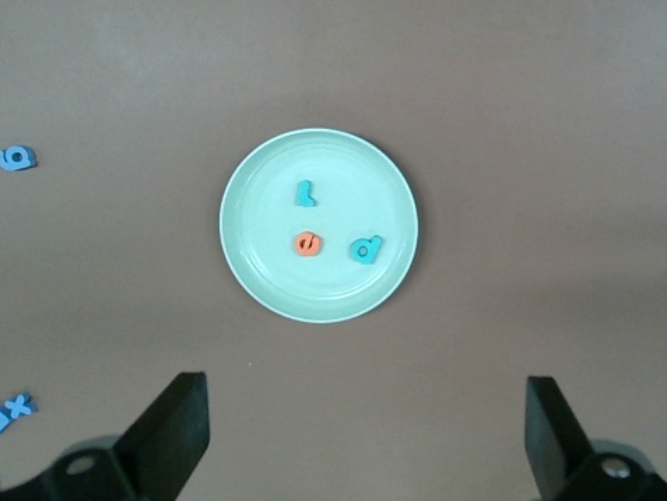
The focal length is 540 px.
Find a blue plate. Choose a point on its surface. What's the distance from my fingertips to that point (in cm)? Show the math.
Where the fingertips would meet: pixel (372, 388), depth ~ 16.4 cm
Blue plate: pixel (322, 182), depth ~ 55.5 cm
Forward = object depth - fingertip depth = 55.5 - 16.4 = 39.1 cm
Right of the fingertips ~ -7.7 cm
Down from the fingertips ~ -6.8 cm
Straight-line distance = sqrt(forward**2 + right**2 + down**2) = sqrt(39.1**2 + (-7.7)**2 + (-6.8)**2) = 40.4 cm
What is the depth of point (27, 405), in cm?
59.9
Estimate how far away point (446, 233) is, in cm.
56.5
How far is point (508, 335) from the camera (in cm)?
57.9
